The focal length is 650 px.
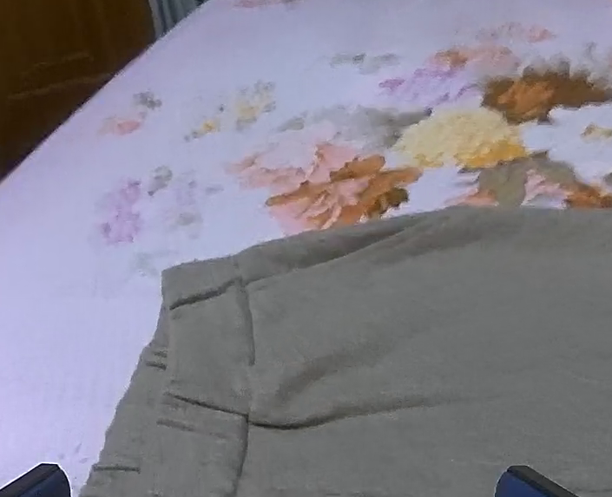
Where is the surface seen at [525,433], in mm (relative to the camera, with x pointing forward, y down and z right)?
(255, 76, 93)

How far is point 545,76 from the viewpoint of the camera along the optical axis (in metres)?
0.60

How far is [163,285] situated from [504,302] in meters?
0.20

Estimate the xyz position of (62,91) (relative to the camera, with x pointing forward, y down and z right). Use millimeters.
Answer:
(2125, -566, -843)

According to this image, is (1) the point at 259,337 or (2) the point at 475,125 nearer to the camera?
(1) the point at 259,337

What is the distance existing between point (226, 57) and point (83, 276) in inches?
18.35

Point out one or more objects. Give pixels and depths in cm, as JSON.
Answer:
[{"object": "floral bed", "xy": [8, 271], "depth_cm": 45.8}, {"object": "pants", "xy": [546, 376], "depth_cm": 27.9}]

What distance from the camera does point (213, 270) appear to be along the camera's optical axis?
0.38 meters

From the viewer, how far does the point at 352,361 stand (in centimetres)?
31.0

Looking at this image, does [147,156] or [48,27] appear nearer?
[147,156]

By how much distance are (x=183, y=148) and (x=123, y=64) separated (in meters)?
1.60

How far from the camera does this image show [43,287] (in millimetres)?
430

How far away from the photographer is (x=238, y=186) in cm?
50.4

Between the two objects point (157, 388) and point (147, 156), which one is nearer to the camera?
point (157, 388)

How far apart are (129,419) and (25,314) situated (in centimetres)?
15.2

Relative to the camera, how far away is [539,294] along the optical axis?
1.065 feet

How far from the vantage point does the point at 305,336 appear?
0.33m

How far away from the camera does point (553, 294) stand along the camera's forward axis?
0.32 m
